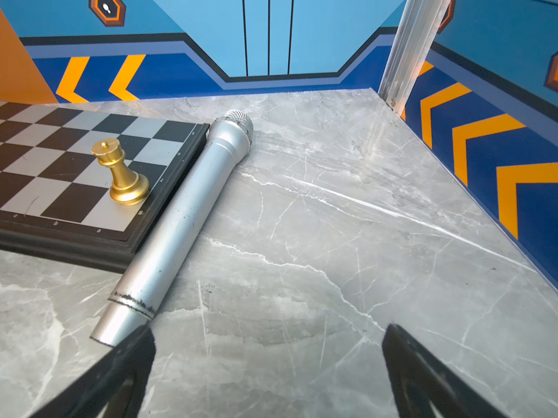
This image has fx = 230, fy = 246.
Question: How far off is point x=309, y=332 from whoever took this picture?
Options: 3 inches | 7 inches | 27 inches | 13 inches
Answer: 7 inches

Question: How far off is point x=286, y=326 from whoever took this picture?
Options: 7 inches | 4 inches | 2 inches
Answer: 7 inches

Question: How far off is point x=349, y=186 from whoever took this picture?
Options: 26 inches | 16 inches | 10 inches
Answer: 10 inches

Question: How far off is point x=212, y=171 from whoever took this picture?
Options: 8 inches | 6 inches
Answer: 8 inches

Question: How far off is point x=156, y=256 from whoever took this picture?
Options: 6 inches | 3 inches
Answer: 6 inches

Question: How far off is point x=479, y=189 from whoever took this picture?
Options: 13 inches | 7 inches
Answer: 13 inches

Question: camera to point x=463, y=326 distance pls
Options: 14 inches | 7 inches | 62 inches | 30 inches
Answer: 7 inches

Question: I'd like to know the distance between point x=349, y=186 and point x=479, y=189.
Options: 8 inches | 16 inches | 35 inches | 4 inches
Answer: 8 inches

